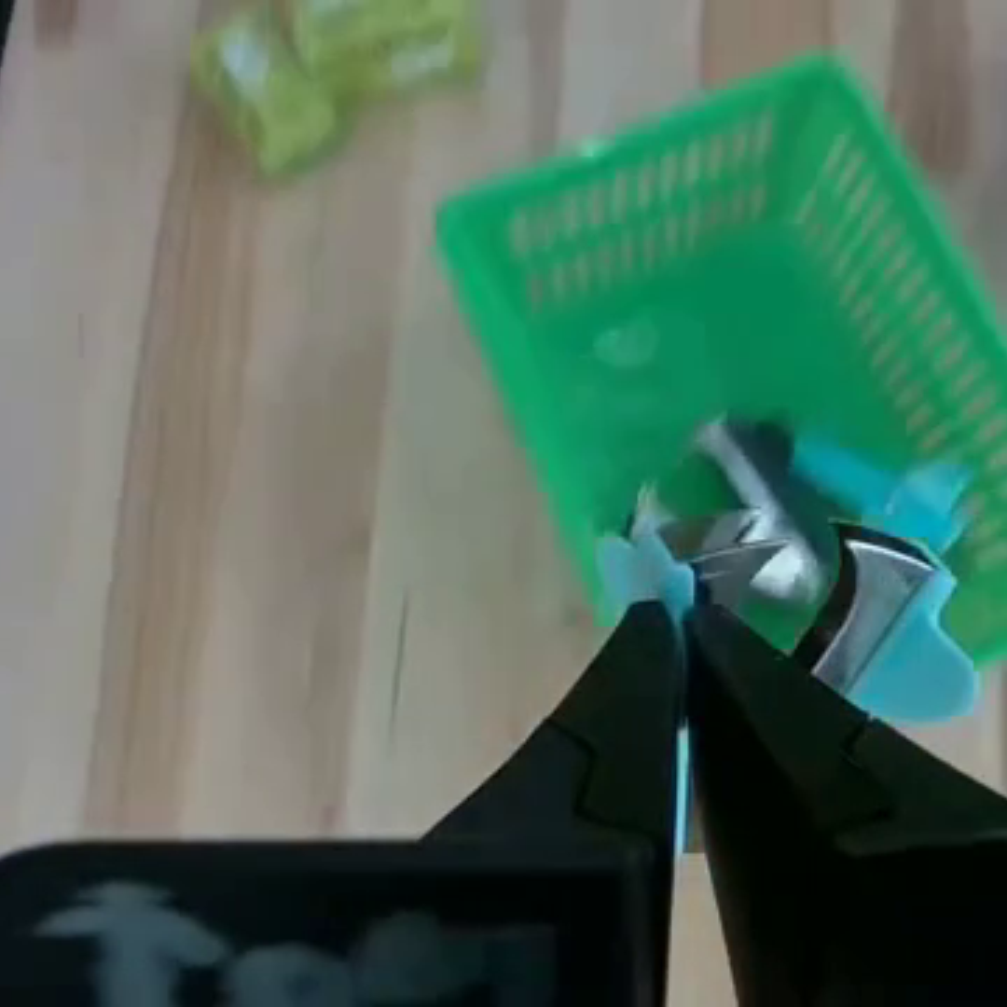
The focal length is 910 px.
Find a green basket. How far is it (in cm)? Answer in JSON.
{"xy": [558, 253], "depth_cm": 24.7}
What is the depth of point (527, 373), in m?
0.213
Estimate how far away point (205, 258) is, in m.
0.281
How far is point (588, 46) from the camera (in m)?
0.296
